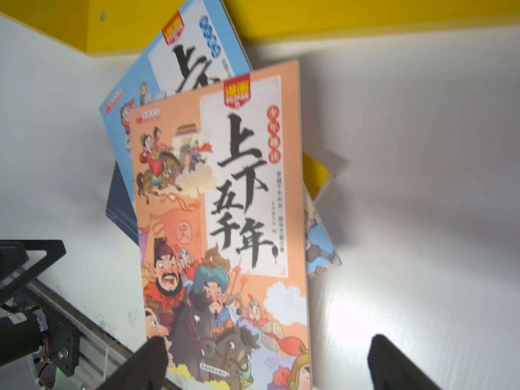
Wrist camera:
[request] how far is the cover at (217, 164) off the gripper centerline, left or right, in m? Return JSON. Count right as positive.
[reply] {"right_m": -0.039}
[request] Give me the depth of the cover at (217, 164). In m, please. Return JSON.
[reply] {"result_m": 0.197}
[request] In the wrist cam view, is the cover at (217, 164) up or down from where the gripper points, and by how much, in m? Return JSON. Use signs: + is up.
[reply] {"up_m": 0.032}
